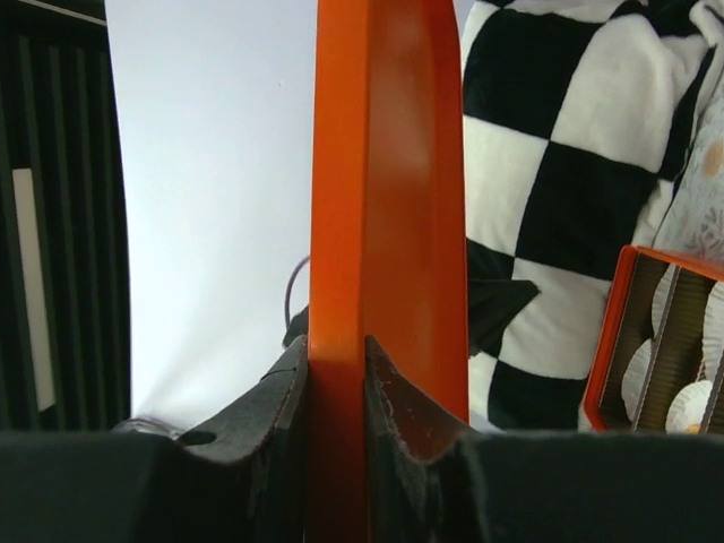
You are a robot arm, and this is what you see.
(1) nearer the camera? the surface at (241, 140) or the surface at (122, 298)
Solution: The surface at (241, 140)
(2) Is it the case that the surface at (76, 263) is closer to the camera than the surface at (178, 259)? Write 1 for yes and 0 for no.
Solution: 0
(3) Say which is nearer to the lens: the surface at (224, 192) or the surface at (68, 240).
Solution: The surface at (224, 192)
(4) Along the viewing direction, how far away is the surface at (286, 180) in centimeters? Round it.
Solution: 91 centimetres
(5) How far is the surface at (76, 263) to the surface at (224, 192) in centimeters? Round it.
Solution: 177 centimetres
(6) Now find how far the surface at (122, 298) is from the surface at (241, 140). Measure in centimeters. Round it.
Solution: 204 centimetres
